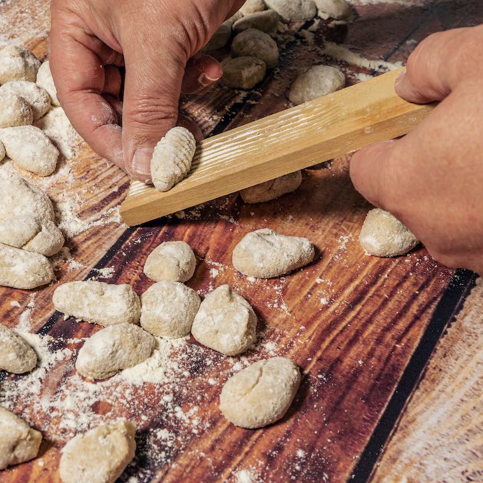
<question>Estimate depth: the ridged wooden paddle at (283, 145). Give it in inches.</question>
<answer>~13.2 inches.</answer>
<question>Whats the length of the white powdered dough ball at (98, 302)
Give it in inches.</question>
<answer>~1.3 inches.</answer>
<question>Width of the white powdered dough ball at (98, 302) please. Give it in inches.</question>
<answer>~0.6 inches.</answer>
